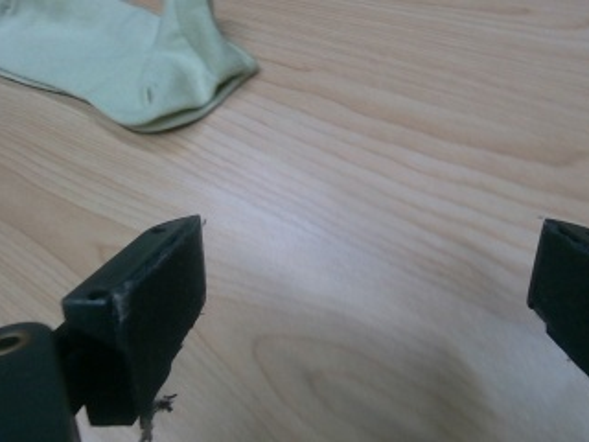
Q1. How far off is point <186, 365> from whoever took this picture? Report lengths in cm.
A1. approx. 13.2 centimeters

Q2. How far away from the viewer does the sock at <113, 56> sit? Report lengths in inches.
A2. approx. 9.3 inches

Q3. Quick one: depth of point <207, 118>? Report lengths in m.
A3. approx. 0.198 meters

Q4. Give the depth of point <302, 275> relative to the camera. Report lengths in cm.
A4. approx. 14.4 centimeters

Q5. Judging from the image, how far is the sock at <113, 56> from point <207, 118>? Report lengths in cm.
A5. approx. 8.3 centimeters

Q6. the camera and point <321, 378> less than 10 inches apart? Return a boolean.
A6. true

